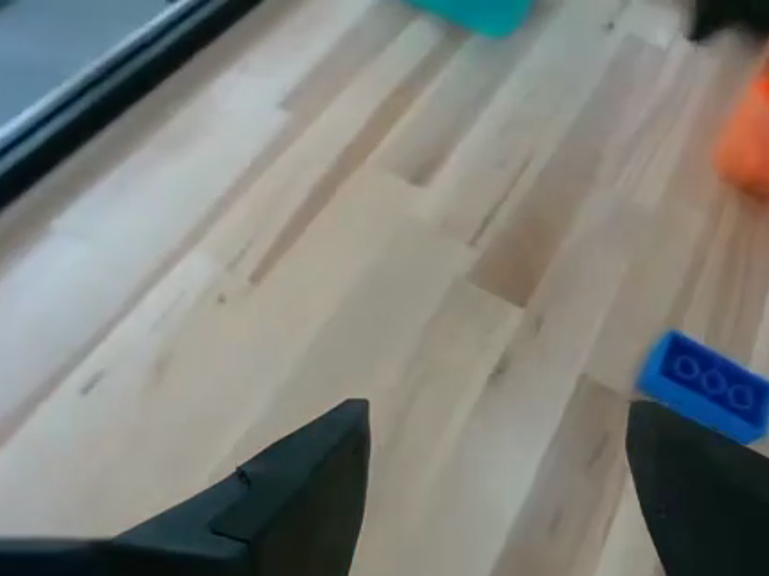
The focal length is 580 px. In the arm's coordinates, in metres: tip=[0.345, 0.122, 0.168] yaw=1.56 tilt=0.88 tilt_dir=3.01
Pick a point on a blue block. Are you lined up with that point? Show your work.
Blue block: at (694, 379)
Spot straight below the gripper: (423, 563)
Gap right in the picture ≈ 0.141 m
Gap up in the picture ≈ 0.093 m
Picture right, in the arm's axes = (cos(yaw), sin(yaw)) = (cos(1.56), sin(1.56)) = (0.011, 1.000)
Picture up, in the arm's axes = (-sin(yaw), cos(yaw)) = (-1.000, 0.011)
Move = gap right × picture right + gap up × picture up = 0.141 × (0.011, 1.000) + 0.093 × (-1.000, 0.011) = (-0.091, 0.142) m
Goal = tip + move = (0.345, 0.122) + (-0.091, 0.142) = (0.254, 0.264) m
Length of the move = √((-0.091)² + 0.142²) = 0.169 m
Lined up (within 0.02 m)? 0.169 ≥ 0.02, so no
